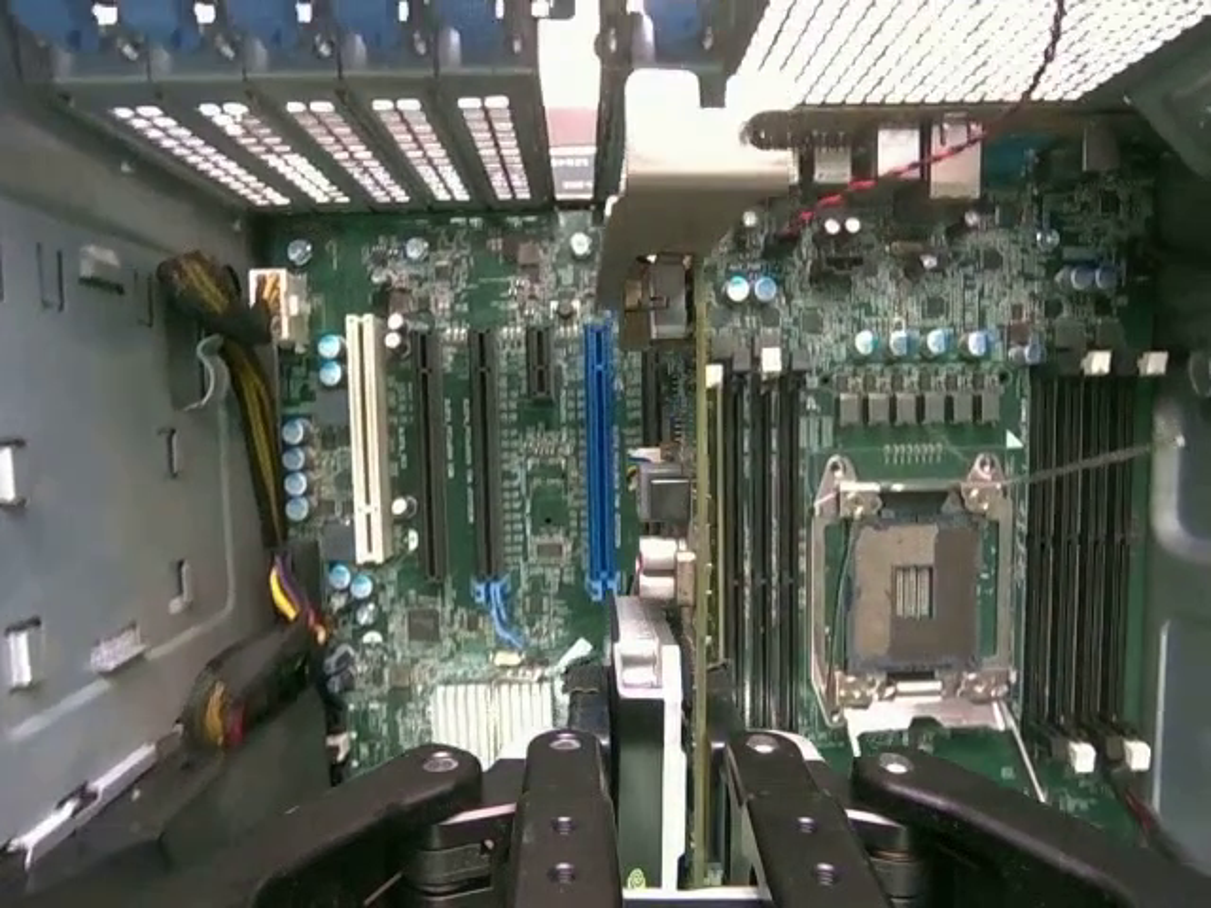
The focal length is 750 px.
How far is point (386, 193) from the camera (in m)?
0.244
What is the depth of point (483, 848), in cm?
9.6
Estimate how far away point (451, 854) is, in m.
0.094
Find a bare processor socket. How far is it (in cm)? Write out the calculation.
Pixel: (909, 596)
Edges: (911, 481), (911, 719)
Apparent size = 719 - 481 = 238 px
Actual size ≈ 8.7 cm
Distance = focal length · actual size / apparent size = 750 · 8.7 / 238 = 27.4 cm
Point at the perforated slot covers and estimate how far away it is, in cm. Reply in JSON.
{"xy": [362, 144], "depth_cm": 19.8}
